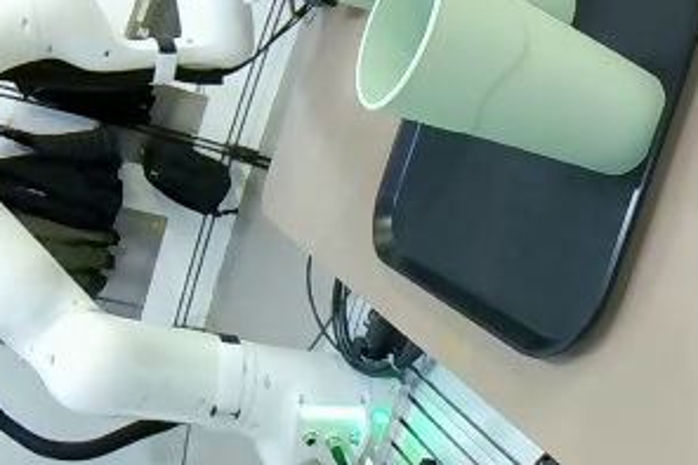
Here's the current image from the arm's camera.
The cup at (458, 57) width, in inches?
It's about 2.9 in across.

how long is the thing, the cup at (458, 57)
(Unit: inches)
around 6.6 in

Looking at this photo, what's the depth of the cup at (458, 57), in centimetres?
39.0 cm or so.

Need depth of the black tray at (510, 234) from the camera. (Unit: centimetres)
Around 58.2 cm.

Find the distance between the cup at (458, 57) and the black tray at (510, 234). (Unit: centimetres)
Around 20.5 cm.

